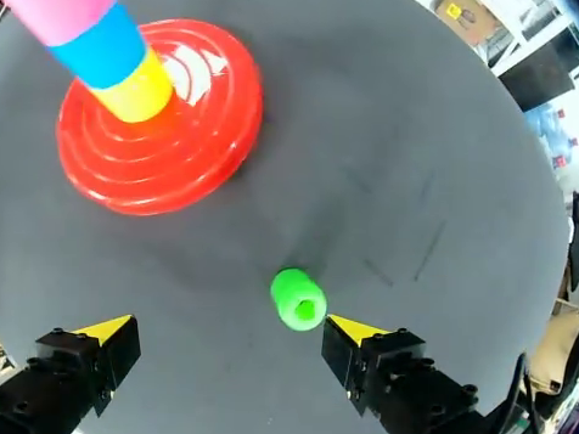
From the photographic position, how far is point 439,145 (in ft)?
0.670

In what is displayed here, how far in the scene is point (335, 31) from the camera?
20.0 cm

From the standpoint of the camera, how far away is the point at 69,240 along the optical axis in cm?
15.6

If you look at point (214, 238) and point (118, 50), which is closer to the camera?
point (118, 50)

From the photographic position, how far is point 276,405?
0.170 m

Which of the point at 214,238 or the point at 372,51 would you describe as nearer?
the point at 214,238

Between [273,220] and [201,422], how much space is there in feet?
0.609

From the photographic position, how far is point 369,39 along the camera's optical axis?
20.5 cm

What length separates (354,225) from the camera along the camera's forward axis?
0.187m

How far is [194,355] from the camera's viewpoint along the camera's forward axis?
0.165m

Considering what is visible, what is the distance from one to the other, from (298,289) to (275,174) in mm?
86

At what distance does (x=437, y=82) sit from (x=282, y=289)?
25.6 centimetres

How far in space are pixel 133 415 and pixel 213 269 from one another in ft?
0.561

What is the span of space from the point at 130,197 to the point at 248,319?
0.118 meters

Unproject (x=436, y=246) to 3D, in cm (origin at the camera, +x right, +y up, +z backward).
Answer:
(12.8, -2.3, -19.6)

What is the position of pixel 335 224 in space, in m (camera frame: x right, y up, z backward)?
(0.033, -0.005, -0.185)

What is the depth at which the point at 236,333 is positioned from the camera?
17.0 cm

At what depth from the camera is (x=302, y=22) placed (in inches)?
7.74

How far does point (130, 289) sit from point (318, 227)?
148 mm

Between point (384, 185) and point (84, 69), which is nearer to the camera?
point (84, 69)

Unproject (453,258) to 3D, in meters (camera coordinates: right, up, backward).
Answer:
(0.151, -0.034, -0.198)
